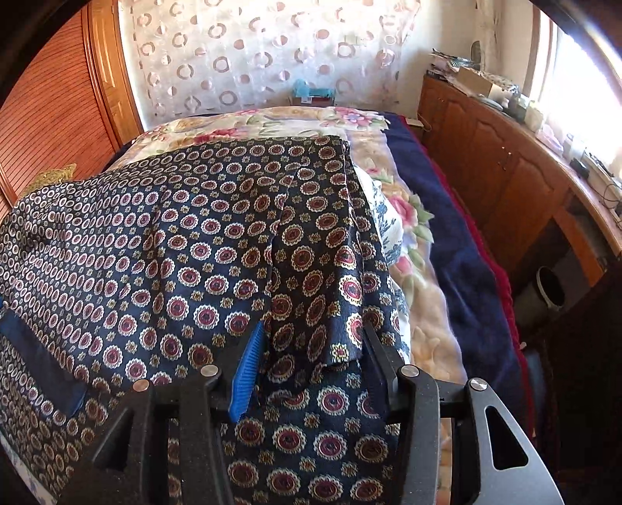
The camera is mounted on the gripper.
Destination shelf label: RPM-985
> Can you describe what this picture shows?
Black gripper jaws are over a dark cloth with a round medallion pattern spread on a bed, with wooden cabinets along the right side of the room.
> Which one is more in the foreground, point (246, 299) or point (248, 84)?
point (246, 299)
> When you look at this picture and think about how far things are from the camera, which would you say is nearer, point (245, 97) or point (483, 105)?
point (483, 105)
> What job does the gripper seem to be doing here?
Handling or folding patterned fabric
> Which is the far one, the wooden cabinet located at (505, 171) or the floral blanket located at (412, 218)?
the wooden cabinet
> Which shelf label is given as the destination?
The destination shelf label is RPM-985.
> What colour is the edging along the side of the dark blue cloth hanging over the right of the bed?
The edging is red.
